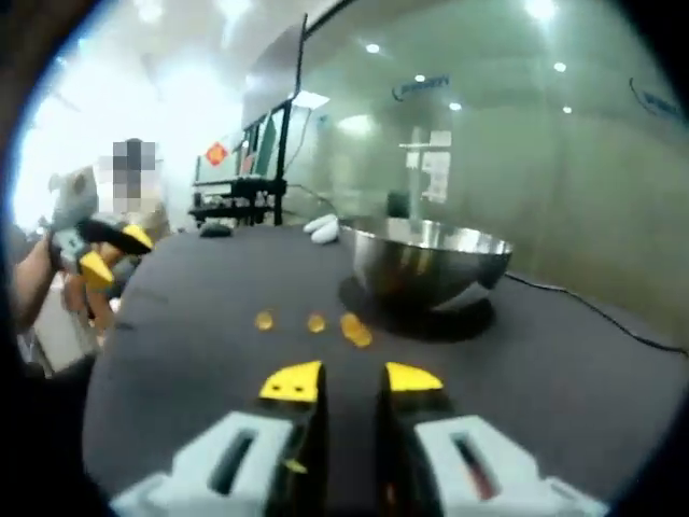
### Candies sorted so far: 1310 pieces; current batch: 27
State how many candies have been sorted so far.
So far, 1310 pieces have been sorted.

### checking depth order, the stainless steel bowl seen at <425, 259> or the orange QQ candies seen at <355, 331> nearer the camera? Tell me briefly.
Should be the stainless steel bowl.

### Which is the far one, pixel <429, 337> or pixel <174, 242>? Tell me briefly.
Pixel <174, 242>, by depth.

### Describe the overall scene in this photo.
A gripper with yellow-tipped jaws reaches over a dark cloth-covered table that holds a shiny metal bowl and a few small orange pieces. Another gripper with yellow tips is visible on the left, near a person whose face is pixelated. Behind the table are a greenish glass wall, a dark rack and bright ceiling lights.

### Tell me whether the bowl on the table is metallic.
Yes, it's shiny metal.

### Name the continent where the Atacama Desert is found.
South America

